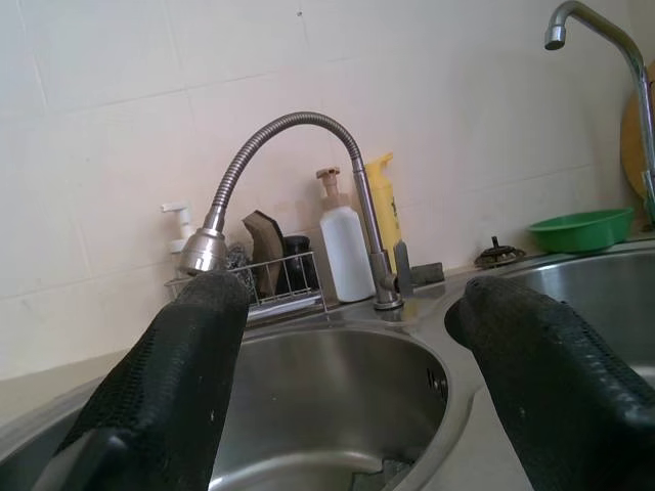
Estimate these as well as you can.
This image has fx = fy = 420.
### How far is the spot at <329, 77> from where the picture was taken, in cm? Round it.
Its depth is about 63cm.

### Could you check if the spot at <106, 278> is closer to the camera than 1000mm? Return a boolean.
true

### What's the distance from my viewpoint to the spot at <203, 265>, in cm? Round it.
Looks like 36cm.

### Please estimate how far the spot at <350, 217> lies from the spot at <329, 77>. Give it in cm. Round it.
~22cm

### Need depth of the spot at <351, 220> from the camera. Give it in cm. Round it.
About 57cm.

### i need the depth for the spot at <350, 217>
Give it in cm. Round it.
It's about 57cm away.

